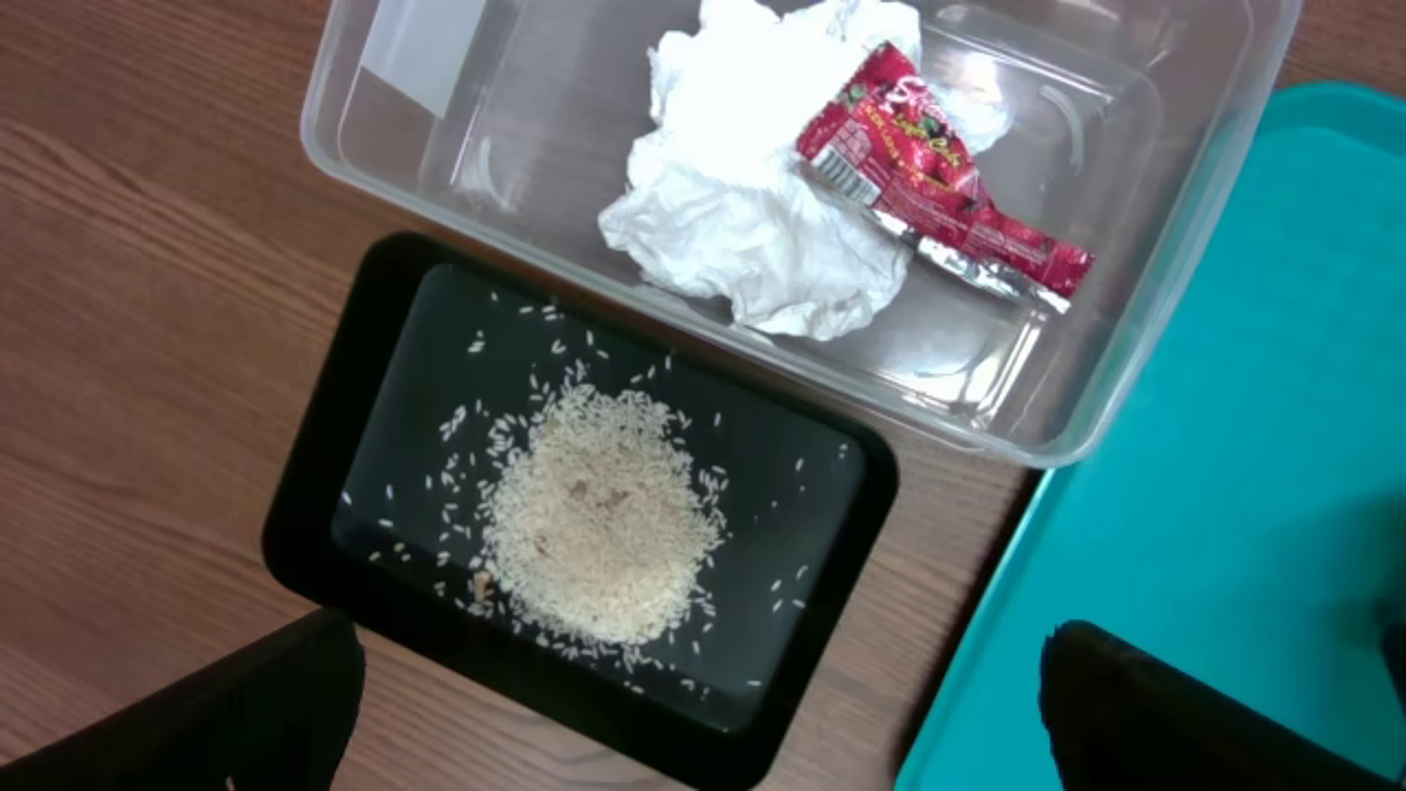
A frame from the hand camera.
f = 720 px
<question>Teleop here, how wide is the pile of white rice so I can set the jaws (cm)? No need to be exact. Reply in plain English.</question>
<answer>To grasp the pile of white rice, the gripper must open about 11cm.</answer>
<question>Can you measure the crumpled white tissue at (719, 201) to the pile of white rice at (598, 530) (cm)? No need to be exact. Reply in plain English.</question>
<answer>The vector from the crumpled white tissue at (719, 201) to the pile of white rice at (598, 530) has a length of 18cm.</answer>
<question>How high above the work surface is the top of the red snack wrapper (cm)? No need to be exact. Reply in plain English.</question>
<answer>The top of the red snack wrapper is 5cm above the work surface.</answer>
